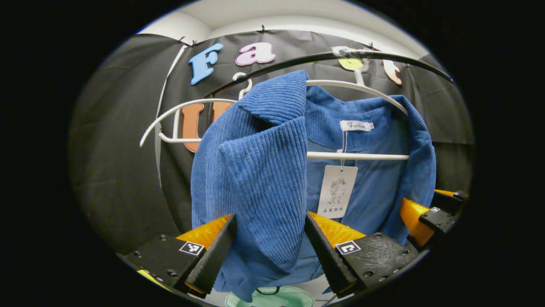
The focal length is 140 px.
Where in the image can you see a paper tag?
[337,192]

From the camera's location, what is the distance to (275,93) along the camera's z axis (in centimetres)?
10.1

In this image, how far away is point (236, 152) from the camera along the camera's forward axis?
8.3 cm

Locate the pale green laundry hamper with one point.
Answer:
(276, 298)

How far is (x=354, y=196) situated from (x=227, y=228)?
0.551 ft

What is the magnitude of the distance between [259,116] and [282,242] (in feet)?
0.389

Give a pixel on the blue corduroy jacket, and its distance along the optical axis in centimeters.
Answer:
[259, 170], 8.9 centimeters

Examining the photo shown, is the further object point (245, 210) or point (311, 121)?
point (311, 121)

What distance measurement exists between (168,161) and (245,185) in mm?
795

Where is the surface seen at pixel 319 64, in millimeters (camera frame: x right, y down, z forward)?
(237, -518, 506)

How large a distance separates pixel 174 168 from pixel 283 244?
0.775 metres

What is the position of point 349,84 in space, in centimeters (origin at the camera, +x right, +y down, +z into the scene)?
(8.9, -9.4, 11.8)

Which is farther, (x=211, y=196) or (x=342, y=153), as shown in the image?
(x=342, y=153)

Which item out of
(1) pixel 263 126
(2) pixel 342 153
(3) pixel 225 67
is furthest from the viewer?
(3) pixel 225 67

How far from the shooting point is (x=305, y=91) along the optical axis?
0.105 m

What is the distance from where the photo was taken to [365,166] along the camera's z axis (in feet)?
0.500

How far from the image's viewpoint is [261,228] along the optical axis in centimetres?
9.3

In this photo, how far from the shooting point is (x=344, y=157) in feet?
0.450

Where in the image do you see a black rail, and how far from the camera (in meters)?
[298, 59], 0.167 meters

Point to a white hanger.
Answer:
(357, 156)

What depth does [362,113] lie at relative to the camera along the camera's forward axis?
14.5 centimetres

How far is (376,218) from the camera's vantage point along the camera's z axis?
0.494ft
